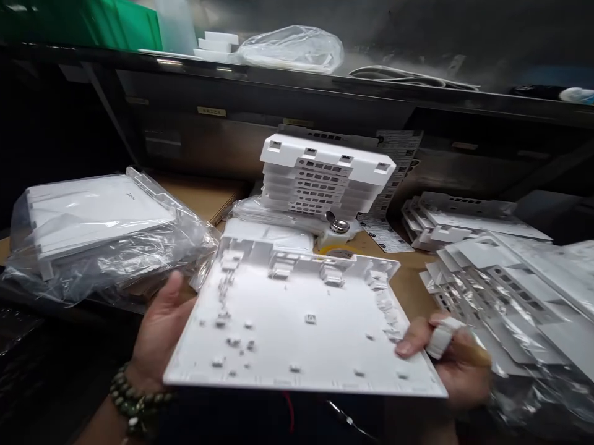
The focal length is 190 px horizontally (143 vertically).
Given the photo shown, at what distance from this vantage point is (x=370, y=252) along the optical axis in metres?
0.509

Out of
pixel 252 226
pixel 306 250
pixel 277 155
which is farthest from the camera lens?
pixel 252 226

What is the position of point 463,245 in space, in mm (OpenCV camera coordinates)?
(289, 53, 376)

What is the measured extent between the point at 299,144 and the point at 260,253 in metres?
0.257

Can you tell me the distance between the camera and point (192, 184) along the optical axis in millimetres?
618

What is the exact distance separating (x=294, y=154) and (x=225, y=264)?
0.865ft

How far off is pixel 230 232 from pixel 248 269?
25.7cm

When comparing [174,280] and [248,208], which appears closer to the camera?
[174,280]

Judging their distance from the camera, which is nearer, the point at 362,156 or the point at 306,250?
the point at 362,156

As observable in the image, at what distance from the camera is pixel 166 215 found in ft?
0.816

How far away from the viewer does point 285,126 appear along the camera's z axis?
43.4 cm

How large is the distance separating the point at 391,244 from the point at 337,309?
1.321 ft

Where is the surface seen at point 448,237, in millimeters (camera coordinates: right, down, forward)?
(343, 47, 488)

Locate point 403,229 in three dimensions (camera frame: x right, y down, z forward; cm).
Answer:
(30.8, 2.9, 60.8)

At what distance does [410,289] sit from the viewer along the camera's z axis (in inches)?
17.80

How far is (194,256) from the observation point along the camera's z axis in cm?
33.9

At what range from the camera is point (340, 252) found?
43.8 centimetres

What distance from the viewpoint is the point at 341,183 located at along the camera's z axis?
381 millimetres

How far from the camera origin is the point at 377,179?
356 mm

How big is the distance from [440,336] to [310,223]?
1.148 feet

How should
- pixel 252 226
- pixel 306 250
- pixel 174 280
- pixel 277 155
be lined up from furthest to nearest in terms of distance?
pixel 252 226, pixel 306 250, pixel 277 155, pixel 174 280

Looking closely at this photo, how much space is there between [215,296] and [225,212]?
36.6cm
